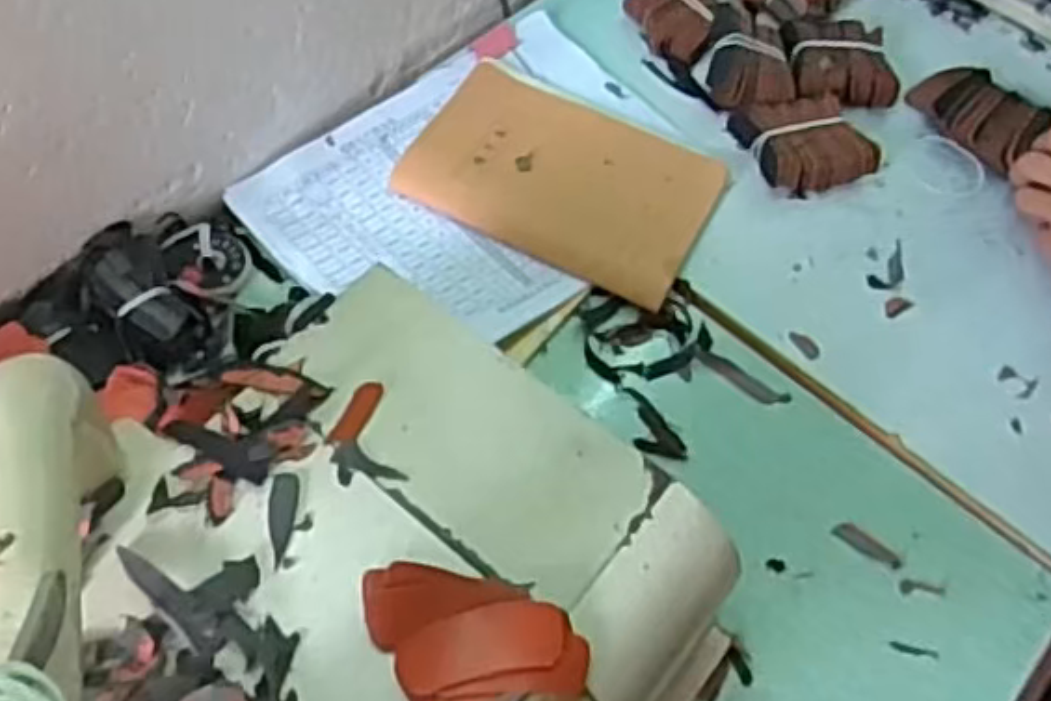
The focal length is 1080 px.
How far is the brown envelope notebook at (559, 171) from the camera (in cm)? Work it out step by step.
Endpoints: (427, 124), (699, 239)
Real span: about 20.4 cm
Span in the image = sqrt((699 - 427)^2 + (239 - 124)^2) = 295 px
Distance from the camera = focal length * real span / span in the image = 1080 * 20.4 / 295 = 74.7 cm
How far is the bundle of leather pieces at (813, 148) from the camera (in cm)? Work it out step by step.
Endpoints: (739, 145), (878, 145)
Real span: about 9.9 cm
Span in the image = 878 - 739 = 139 px
Distance from the camera = focal length * real span / span in the image = 1080 * 9.9 / 139 = 76.9 cm
